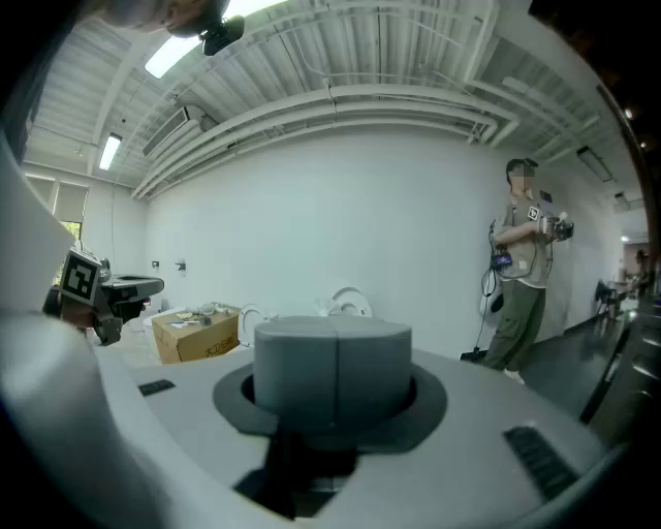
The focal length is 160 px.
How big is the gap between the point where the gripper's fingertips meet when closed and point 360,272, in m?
1.20

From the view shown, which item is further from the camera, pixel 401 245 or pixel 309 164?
pixel 309 164

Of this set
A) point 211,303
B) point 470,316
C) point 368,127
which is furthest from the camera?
point 211,303

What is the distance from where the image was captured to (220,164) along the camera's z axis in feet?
5.46

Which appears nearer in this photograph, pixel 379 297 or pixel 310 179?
pixel 379 297

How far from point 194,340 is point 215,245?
1.14m

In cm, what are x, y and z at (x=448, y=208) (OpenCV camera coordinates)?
(104.7, -45.9, 112.4)

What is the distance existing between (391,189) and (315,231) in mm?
769

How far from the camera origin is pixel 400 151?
3.991 ft

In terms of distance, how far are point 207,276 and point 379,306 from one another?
1996 mm

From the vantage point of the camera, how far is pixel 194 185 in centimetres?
178.2

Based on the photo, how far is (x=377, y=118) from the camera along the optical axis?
1.14 metres

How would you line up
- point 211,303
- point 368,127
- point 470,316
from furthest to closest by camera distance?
1. point 211,303
2. point 368,127
3. point 470,316

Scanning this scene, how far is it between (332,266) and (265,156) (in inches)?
56.61

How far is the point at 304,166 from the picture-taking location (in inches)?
55.23

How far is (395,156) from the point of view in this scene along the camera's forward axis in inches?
48.29

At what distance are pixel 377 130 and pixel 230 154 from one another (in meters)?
1.70

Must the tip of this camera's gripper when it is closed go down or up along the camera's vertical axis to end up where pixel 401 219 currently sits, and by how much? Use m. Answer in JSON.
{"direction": "up", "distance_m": 0.399}

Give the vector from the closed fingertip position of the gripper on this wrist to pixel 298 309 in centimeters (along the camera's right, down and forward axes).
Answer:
(-26.5, 39.7, 129.0)

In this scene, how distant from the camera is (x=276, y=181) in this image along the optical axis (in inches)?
57.68

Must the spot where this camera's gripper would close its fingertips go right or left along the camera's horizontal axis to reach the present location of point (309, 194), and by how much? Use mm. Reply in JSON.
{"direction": "left", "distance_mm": 171}

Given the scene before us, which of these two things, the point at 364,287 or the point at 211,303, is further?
the point at 211,303

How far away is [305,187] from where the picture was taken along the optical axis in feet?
4.58

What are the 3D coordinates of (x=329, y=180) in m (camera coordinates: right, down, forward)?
(0.015, -0.744, 1.347)

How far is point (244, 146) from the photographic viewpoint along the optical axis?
146.5 cm

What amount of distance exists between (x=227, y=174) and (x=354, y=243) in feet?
5.90

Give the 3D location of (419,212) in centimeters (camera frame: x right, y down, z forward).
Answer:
(77.3, -41.1, 118.0)
